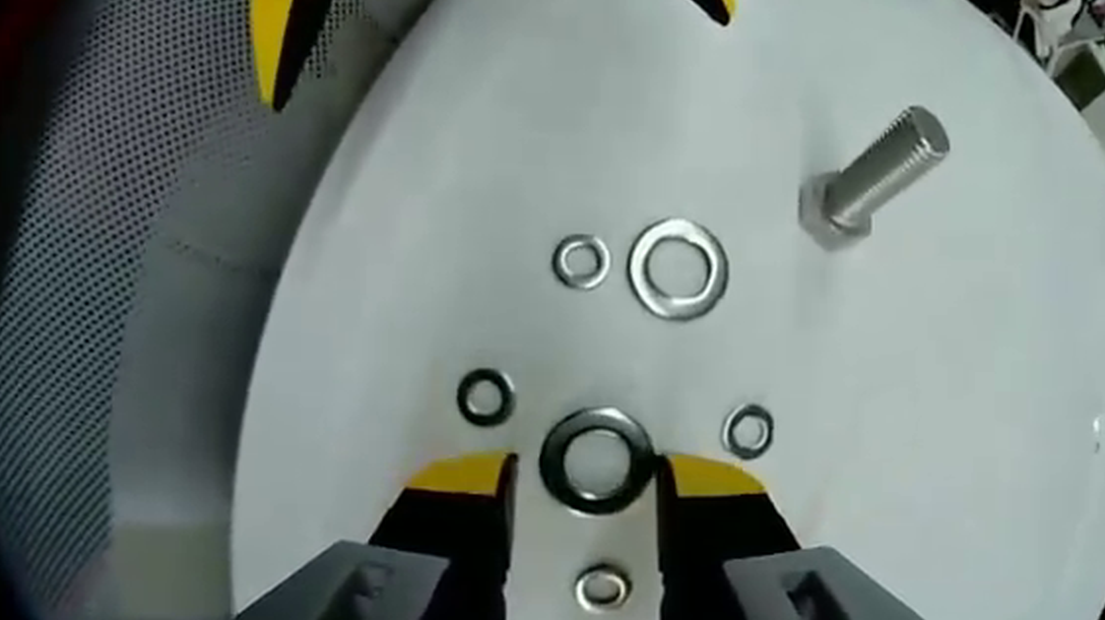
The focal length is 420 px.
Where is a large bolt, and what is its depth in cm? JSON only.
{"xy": [840, 201], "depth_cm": 12.7}
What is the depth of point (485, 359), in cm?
13.4
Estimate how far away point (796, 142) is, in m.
0.157
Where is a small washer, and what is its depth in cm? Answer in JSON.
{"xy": [578, 280], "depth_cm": 14.0}
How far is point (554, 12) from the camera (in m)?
0.180
